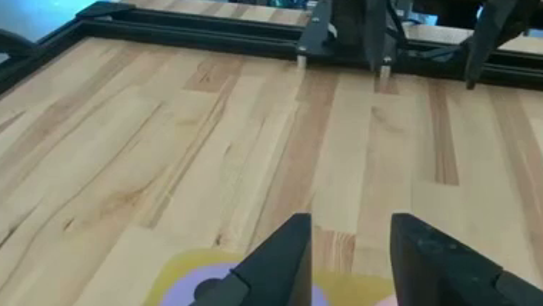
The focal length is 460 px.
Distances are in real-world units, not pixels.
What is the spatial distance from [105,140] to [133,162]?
48 millimetres

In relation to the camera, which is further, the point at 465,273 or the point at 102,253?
the point at 102,253

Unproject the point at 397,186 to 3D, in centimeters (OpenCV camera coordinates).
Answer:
(11.4, 3.0, 40.7)

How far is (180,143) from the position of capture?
0.46m

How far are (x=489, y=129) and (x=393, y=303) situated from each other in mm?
331

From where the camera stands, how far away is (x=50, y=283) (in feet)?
1.07

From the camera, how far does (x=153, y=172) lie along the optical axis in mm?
423

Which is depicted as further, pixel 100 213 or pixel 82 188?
pixel 82 188

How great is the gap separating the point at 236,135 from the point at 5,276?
0.746 ft

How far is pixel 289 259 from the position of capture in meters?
0.08

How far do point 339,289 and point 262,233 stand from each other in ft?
0.33

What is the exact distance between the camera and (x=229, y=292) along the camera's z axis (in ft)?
0.23

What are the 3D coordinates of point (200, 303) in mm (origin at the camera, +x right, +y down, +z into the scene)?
(-10, 21, 66)

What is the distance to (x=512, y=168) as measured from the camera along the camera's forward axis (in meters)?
0.43

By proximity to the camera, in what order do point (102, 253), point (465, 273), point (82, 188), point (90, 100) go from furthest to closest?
point (90, 100) → point (82, 188) → point (102, 253) → point (465, 273)

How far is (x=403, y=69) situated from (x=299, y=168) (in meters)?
0.24

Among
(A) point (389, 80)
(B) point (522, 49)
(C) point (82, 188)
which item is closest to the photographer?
(C) point (82, 188)

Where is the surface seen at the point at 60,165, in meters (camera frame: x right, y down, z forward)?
(-0.187, 0.011, 0.431)

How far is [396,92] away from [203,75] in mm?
235

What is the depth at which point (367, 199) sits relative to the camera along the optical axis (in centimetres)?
39.3

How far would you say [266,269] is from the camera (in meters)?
0.08

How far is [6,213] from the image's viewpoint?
1.253 ft
